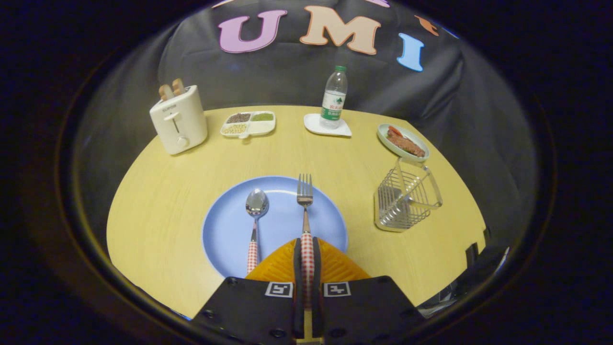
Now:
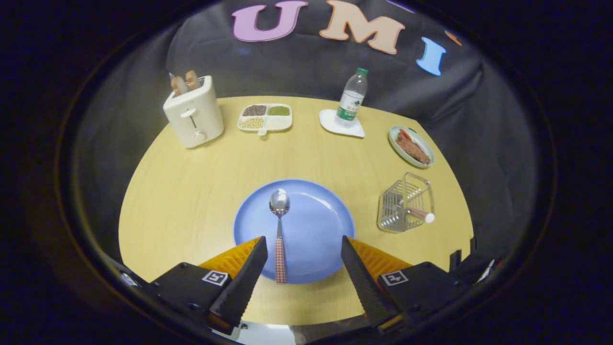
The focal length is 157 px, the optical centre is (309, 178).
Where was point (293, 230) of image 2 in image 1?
[271, 232]
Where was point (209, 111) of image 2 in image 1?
[192, 117]
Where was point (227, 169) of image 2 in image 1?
[207, 172]
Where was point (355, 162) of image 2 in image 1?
[342, 160]
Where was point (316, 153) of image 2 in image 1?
[299, 153]
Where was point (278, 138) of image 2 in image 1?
[260, 142]
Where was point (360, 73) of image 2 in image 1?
[339, 70]
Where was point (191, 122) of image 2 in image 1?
[174, 126]
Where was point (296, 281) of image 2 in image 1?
hidden
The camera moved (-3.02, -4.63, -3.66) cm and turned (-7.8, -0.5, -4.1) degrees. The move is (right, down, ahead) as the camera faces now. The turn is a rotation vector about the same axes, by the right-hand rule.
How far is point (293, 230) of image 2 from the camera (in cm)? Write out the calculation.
In image 1: (271, 232)
Lens distortion: too large to triangulate
Depth by eye ≈ 26.6 cm
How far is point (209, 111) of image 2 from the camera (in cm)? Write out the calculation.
In image 1: (192, 117)
Lens distortion: too large to triangulate
Depth by eye ≈ 27.0 cm
